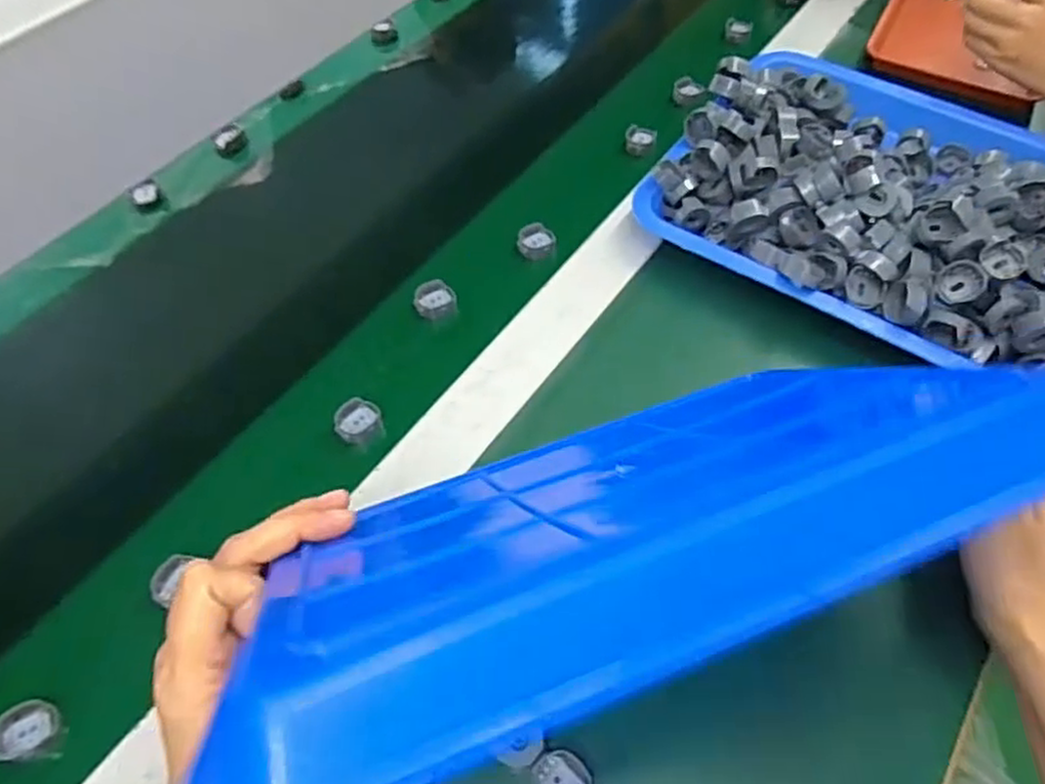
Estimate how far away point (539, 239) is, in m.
0.573
